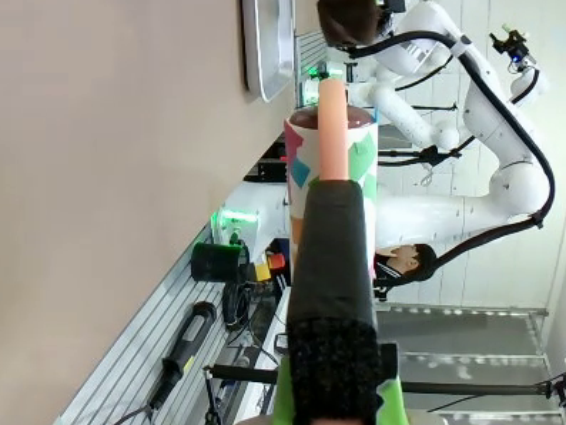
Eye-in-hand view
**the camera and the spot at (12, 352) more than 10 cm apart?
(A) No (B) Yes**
(B)

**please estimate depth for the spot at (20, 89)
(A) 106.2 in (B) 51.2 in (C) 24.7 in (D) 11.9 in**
(D)

